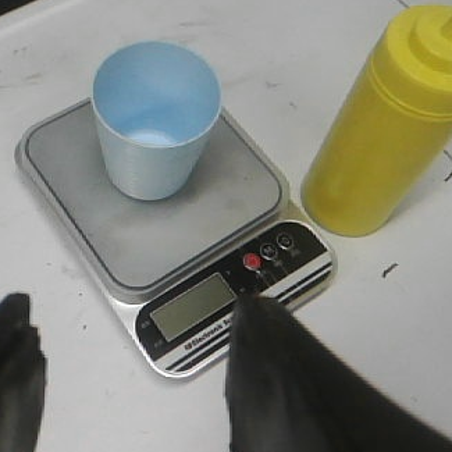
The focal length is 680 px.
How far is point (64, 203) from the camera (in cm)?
44.2
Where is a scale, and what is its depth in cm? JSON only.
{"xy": [173, 262], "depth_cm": 42.5}
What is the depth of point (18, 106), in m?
0.525
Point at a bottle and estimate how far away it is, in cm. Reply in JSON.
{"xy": [426, 77], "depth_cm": 34.3}
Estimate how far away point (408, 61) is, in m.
0.347
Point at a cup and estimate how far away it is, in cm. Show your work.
Pixel: (157, 91)
Edges: (156, 42), (156, 199)
Span in the image = 199 - 42 = 157 px
Physical span ≈ 9.8 cm
Distance = focal length × physical span / span in the image = 680 × 9.8 / 157 = 42.4 cm
